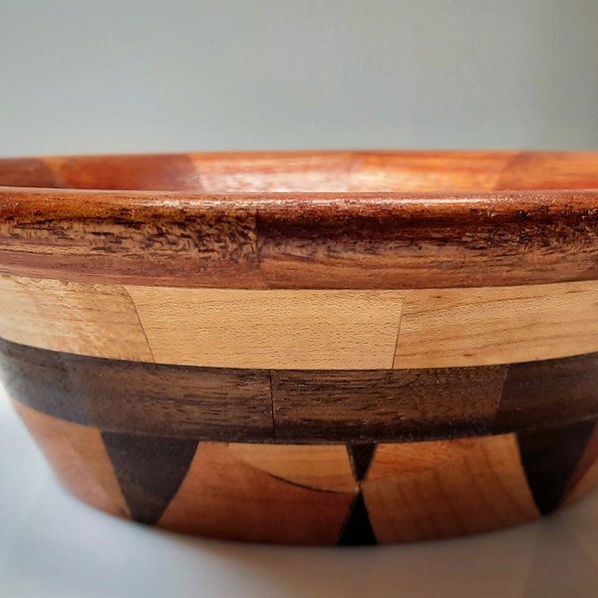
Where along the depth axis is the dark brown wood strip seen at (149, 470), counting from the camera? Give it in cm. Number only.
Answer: 24.4
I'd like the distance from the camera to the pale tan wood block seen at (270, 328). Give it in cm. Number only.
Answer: 21.0
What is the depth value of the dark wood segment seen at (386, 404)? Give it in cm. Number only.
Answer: 22.3
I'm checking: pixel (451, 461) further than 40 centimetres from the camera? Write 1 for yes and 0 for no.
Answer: 0
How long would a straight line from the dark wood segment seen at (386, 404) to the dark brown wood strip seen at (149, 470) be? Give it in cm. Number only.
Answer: 6.4
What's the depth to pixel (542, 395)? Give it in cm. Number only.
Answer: 22.9
